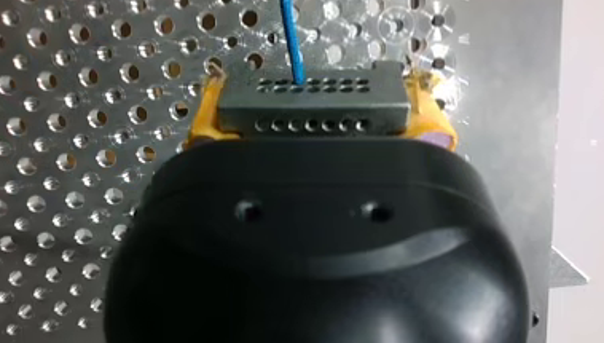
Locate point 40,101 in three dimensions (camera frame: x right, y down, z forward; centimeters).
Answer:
(-12.8, -3.4, 23.4)

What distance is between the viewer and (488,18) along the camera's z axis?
237 mm

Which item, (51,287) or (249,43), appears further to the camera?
(51,287)

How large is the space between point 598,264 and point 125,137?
283 mm

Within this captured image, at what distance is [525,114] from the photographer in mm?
250

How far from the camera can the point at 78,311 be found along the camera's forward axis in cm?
26.2

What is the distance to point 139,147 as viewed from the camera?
24.2 centimetres

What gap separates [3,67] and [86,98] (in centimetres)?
4.0

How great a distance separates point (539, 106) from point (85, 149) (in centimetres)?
23.3

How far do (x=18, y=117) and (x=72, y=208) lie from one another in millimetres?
52

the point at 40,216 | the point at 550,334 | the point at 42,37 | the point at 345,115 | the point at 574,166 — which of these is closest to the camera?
the point at 345,115

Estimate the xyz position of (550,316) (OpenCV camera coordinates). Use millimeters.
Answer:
(155, 91, 299)

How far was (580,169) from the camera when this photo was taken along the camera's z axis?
273 mm

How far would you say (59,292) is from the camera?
259mm

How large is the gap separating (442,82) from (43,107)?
19.7 cm

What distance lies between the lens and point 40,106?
9.23 inches

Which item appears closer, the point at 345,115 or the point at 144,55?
the point at 345,115

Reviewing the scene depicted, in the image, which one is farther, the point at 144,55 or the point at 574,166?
the point at 574,166

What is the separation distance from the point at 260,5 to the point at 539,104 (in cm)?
15.0

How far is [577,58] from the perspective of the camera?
25.4 centimetres

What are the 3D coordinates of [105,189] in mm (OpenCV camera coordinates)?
(-102, 9, 246)

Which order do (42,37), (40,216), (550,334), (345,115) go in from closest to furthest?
(345,115) → (42,37) → (40,216) → (550,334)

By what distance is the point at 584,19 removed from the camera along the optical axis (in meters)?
0.249
